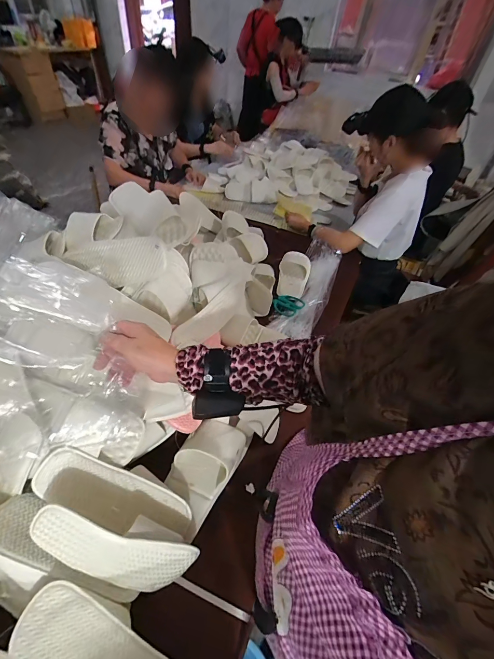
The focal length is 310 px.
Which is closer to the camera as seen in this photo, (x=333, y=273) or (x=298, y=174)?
(x=333, y=273)

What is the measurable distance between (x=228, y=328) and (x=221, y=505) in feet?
1.327

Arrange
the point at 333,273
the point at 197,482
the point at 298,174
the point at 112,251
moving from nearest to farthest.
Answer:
the point at 197,482 < the point at 112,251 < the point at 333,273 < the point at 298,174

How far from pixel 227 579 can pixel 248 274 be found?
0.668m

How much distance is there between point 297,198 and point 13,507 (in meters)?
1.593

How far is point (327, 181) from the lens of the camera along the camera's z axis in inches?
67.78

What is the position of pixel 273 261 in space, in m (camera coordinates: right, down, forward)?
(0.093, -0.238, 1.070)

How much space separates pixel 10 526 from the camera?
0.426m

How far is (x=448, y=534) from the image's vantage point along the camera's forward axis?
176 millimetres

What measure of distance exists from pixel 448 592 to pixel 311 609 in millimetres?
127

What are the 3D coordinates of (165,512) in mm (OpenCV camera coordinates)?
(-127, 285, 478)

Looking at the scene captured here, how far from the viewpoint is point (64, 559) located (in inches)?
15.75

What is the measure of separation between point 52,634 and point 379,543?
41.9 cm

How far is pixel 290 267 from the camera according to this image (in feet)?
3.331

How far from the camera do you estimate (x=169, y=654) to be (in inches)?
16.18

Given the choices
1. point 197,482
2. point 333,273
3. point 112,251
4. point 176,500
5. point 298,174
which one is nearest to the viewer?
point 176,500

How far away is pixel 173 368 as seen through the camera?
41.2 cm

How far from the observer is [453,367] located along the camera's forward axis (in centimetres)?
19.1

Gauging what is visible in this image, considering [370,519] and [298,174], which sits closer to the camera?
[370,519]

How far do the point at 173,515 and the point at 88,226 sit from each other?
662 mm

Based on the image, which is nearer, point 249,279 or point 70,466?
point 70,466

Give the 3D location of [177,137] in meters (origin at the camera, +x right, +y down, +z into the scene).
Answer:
(-0.444, -1.229, 1.971)

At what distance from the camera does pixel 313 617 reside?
247 millimetres
